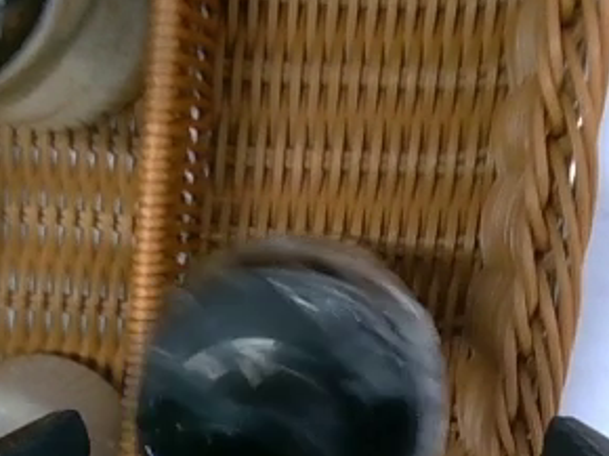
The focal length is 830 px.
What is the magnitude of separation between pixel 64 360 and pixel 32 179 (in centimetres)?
5.6

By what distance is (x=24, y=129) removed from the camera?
25.5cm

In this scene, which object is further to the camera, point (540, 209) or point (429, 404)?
point (540, 209)

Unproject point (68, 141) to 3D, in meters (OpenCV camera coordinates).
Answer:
(-0.071, -0.025, 0.256)

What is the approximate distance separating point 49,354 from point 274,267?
0.437ft

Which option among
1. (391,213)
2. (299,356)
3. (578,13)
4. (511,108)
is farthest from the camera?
(391,213)

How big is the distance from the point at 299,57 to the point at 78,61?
7.6 centimetres

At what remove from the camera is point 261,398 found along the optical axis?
139 millimetres

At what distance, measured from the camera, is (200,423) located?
141mm

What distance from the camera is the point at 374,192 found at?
248 millimetres

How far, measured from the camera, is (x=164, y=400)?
0.475ft

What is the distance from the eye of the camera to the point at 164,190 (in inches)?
8.08

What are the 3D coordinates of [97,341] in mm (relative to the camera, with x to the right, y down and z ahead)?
(-65, 36, 259)

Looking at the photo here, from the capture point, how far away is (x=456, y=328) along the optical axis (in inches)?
9.78

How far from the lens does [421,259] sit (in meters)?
0.249

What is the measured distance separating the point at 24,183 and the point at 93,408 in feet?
0.236

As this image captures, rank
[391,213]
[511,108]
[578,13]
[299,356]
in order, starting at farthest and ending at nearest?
[391,213] > [511,108] > [578,13] > [299,356]

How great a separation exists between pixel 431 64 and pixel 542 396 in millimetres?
103

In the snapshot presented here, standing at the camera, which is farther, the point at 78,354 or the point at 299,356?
the point at 78,354

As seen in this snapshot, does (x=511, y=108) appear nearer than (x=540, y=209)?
No

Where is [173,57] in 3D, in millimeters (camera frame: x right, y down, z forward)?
(-31, -39, 202)

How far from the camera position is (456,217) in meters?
0.247

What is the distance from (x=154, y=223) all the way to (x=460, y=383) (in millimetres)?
104
